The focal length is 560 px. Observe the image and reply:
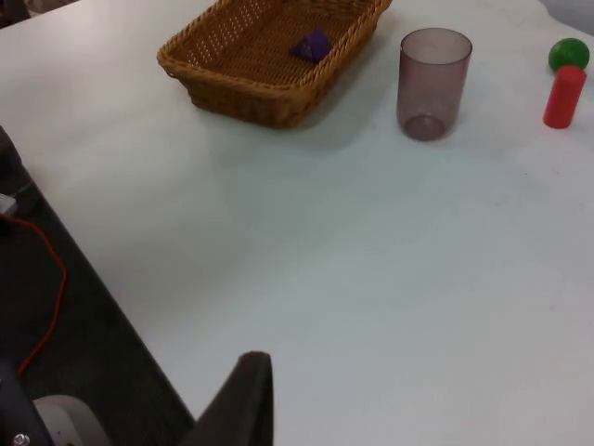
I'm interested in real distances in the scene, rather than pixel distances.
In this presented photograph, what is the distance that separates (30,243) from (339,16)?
123.3cm

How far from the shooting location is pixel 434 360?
0.438 metres

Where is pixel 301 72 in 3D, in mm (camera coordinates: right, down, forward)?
(7, -212, 719)

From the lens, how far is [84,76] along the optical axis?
29.36 inches

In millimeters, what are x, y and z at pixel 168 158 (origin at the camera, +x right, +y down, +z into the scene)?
(-140, -89, 623)

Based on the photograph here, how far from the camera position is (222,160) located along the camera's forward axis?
24.27 inches

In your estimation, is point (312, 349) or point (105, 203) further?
point (105, 203)

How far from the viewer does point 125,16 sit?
85.4 centimetres

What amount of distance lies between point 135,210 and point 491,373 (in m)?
0.363

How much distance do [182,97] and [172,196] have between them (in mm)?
179

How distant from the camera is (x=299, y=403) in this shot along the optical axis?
421 millimetres

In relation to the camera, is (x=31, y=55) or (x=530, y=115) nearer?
(x=530, y=115)

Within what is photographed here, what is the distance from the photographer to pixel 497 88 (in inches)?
26.62

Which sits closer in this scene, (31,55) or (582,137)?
(582,137)

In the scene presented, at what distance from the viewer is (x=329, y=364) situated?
1.446 feet

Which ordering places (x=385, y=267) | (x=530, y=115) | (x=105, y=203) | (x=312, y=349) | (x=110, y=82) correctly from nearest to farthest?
(x=312, y=349) → (x=385, y=267) → (x=105, y=203) → (x=530, y=115) → (x=110, y=82)

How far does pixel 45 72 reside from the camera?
75.9cm

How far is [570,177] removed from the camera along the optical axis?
56.5 centimetres

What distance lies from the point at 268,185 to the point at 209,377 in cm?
22.1

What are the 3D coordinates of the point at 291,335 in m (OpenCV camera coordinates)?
(-0.003, 0.079, 0.460)

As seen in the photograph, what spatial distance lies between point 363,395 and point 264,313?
108 millimetres

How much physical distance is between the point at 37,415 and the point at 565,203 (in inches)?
18.88

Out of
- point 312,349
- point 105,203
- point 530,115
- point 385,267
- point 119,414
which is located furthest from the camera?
point 119,414
